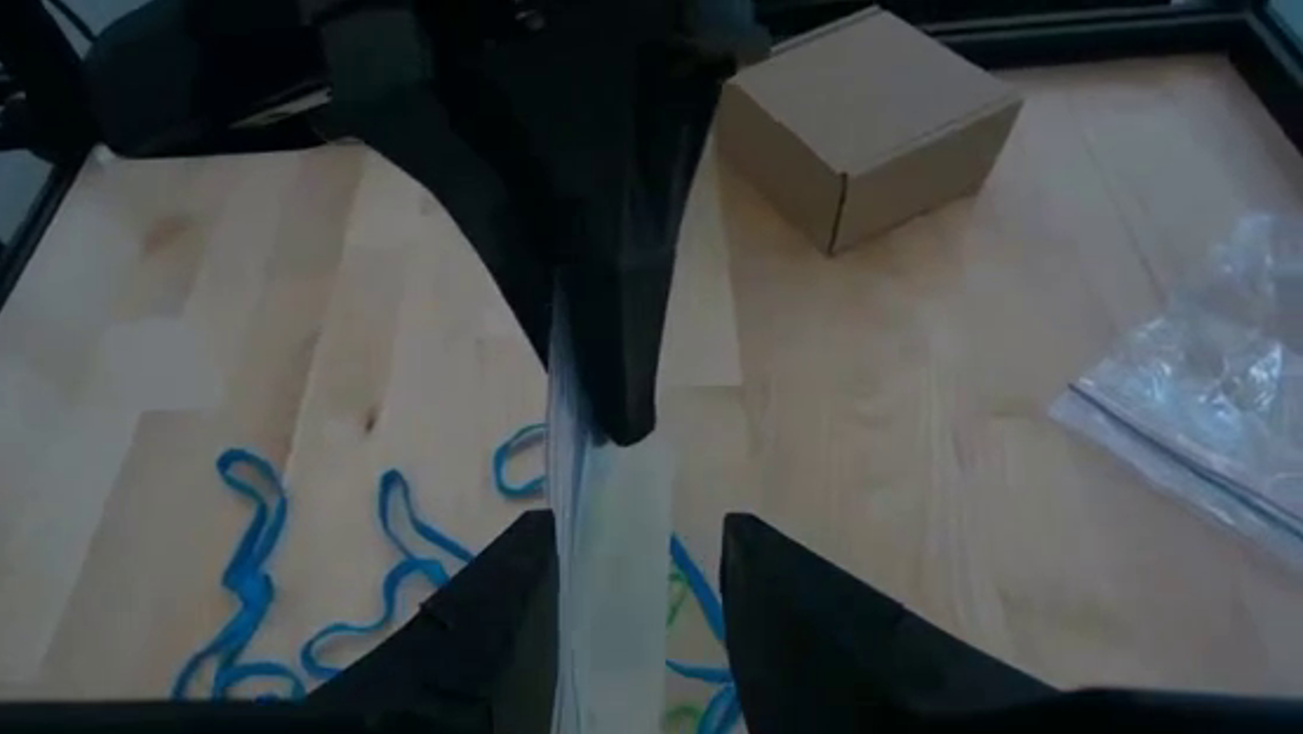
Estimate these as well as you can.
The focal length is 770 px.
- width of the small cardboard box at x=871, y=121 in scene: 12.0 centimeters
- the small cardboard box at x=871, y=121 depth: 36.9 centimeters
